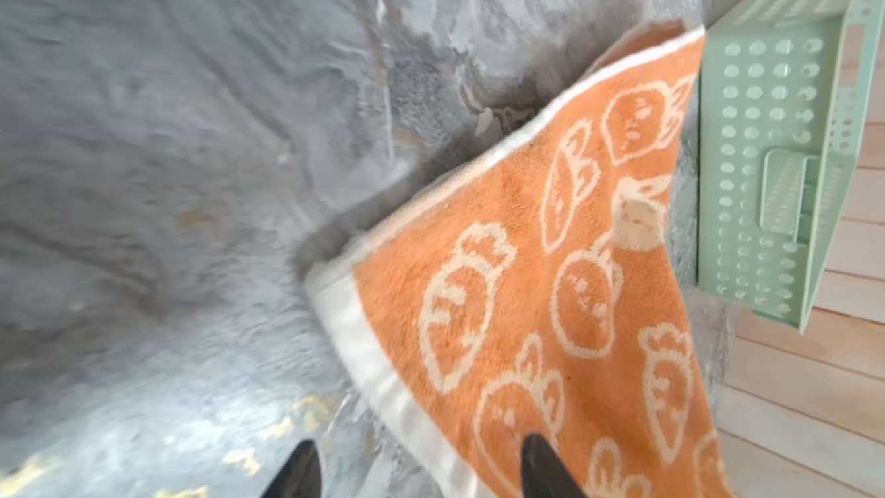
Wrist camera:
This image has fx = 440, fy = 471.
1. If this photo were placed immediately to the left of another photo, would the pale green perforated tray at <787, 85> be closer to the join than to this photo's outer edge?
yes
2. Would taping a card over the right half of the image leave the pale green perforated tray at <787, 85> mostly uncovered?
no
